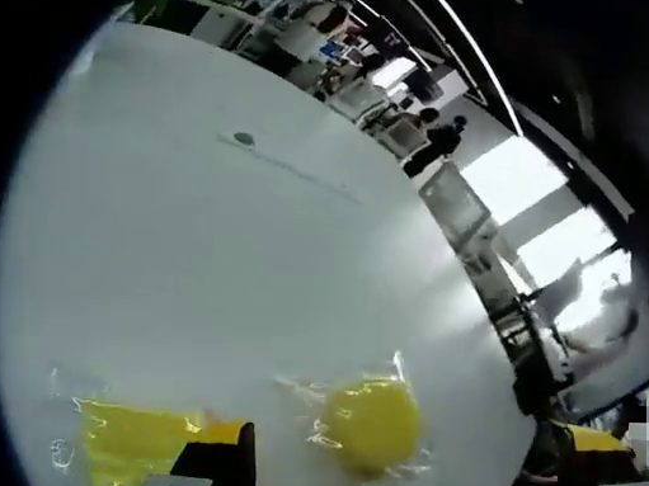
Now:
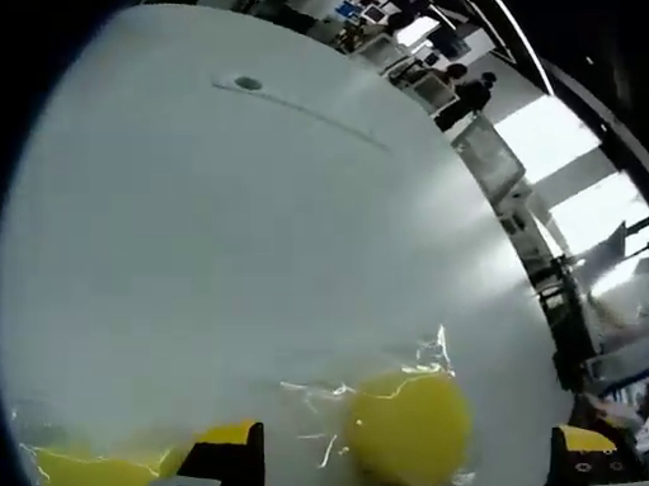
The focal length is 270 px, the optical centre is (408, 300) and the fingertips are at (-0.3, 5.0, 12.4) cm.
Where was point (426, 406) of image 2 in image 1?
[382, 405]
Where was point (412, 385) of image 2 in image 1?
[370, 387]
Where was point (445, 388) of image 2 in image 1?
[399, 389]
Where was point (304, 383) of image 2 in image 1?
[294, 381]
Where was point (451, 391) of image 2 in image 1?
[405, 393]
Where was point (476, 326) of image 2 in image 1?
[436, 354]
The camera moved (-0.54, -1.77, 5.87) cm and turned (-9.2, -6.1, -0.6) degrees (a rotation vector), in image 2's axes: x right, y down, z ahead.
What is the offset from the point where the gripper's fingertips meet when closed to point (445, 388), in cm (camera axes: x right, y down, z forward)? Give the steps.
In image 1: (399, 389)
Lens distortion: small
With the camera's turn undone = (399, 389) rotated by (9.2, 6.1, 0.6) degrees = (427, 343)
Parallax in y = 343 − 388 = -45 px
Pixels from centre = 343 − 300 = 43 px
Depth = (focal length × move down − pixels from centre × move ahead) ÷ parallax = (270 × (-1.77) − 43 × 5.87) ÷ (-45) = (-477.9 − 252.41) ÷ (-45) = -730.31 ÷ (-45) = 16.2 cm
Right of the camera ≈ 2.3 cm
Down from the camera ≈ 5.5 cm
Offset = (right, down, depth) − fingertips = (2.3, 5.5, 16.2) − (-0.3, 5.0, 12.4) = (2.6, 0.5, 3.8) cm
Between the fingers? no
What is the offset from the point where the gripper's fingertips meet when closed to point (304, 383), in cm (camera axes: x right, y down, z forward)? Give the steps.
In image 1: (294, 381)
Lens distortion: noticeable, but triangulation still works here
With the camera's turn undone = (294, 381) rotated by (9.2, 6.1, 0.6) degrees = (329, 332)
Parallax in y = 332 − 383 = -51 px
Pixels from centre = 332 − 300 = 32 px
Depth = (focal length × move down − pixels from centre × move ahead) ÷ parallax = (270 × (-1.77) − 32 × 5.87) ÷ (-51) = (-477.9 − 187.84) ÷ (-51) = -665.74 ÷ (-51) = 13.1 cm
Right of the camera ≈ -5.5 cm
Down from the camera ≈ 4.4 cm
Offset = (right, down, depth) − fingertips = (-5.5, 4.4, 13.1) − (-0.3, 5.0, 12.4) = (-5.2, -0.6, 0.7) cm
Between the fingers? no
